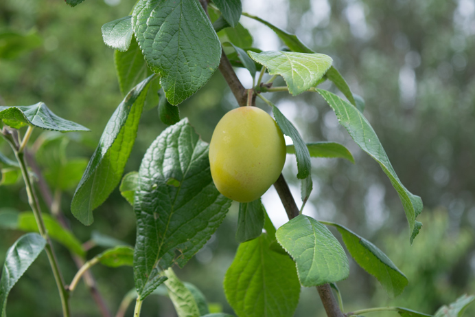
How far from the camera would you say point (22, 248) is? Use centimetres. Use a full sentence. Point (22, 248) appears at a camera distance of 26.8 cm.
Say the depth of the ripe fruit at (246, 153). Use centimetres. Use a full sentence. The ripe fruit at (246, 153) is at a depth of 21.9 cm.
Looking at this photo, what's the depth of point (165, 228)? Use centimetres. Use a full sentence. Measured from the camera, point (165, 228) is 24.8 cm away.
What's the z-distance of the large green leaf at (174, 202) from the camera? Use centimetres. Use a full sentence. The estimated depth of the large green leaf at (174, 202) from the camera is 24.9 cm.
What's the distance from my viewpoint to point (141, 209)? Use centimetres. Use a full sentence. In this image, the depth of point (141, 209) is roughly 25.0 cm.
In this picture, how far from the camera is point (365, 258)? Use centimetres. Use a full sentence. The camera sees point (365, 258) at a depth of 25.0 cm.
